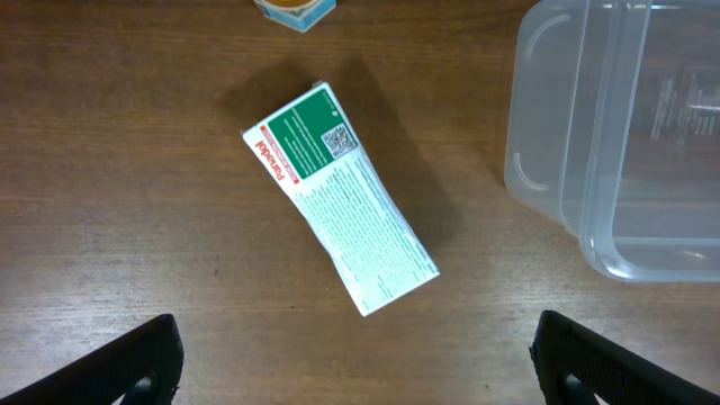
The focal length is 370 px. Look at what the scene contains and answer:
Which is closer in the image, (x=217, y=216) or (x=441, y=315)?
(x=217, y=216)

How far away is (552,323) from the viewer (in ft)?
0.29

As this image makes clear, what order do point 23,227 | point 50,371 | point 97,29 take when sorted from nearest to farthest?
point 97,29, point 23,227, point 50,371

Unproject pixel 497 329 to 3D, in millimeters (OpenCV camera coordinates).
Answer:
(94, 86, 249)

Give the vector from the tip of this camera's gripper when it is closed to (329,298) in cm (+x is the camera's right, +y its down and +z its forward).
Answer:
(-2.0, 2.8, 14.1)

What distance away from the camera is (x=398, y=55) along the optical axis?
0.21 metres

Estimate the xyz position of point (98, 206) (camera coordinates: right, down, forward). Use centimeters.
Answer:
(-15.6, 0.1, 21.5)

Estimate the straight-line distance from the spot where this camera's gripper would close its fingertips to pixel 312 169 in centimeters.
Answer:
10.8

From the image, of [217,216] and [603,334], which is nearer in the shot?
[217,216]

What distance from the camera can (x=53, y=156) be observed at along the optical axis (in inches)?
8.17

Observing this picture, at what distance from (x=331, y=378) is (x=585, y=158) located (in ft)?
0.72

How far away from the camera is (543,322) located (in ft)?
0.30

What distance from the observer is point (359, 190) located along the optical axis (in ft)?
0.63

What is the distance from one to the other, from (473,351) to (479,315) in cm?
2.8

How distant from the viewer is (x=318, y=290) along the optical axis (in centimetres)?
23.5

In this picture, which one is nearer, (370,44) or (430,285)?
(370,44)

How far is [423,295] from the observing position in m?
0.24

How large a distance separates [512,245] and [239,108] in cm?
18.9

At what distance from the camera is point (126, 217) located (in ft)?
0.71

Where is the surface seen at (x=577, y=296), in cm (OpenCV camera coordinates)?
(14.8, 6.3, 24.8)

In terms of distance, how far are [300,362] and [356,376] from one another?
1.54 inches

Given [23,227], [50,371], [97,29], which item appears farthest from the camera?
[50,371]

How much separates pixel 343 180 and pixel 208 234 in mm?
95

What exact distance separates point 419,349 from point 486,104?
16.5 cm

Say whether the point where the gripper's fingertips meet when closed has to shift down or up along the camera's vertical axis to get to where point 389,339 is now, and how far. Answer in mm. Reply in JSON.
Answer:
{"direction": "down", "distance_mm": 57}

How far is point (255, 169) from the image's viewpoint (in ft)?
0.71

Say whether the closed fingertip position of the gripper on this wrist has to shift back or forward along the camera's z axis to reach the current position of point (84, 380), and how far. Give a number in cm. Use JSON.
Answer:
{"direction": "back", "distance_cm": 3.2}
